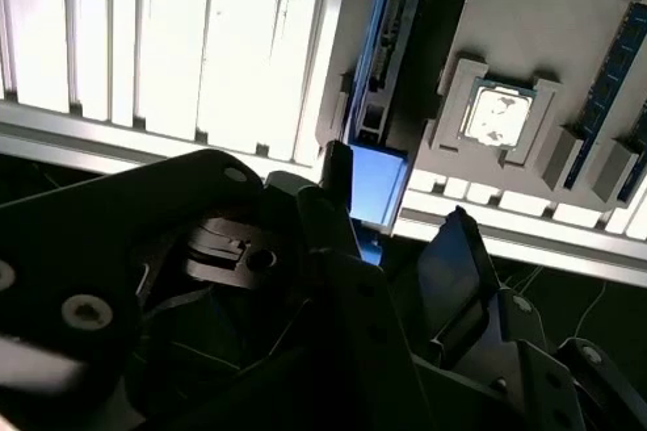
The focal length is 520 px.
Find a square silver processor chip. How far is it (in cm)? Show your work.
Pixel: (496, 112)
Endpoints: (486, 145), (506, 86)
Span in pixels = sqrt((506 - 486)**2 + (145 - 86)**2) = 62 px
Physical span ~ 3.5 cm
Distance from the camera = focal length * physical span / span in pixels = 520 * 3.5 / 62 = 29.4 cm
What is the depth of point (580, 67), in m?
0.301
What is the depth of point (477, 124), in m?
0.307
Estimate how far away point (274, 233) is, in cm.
11.0
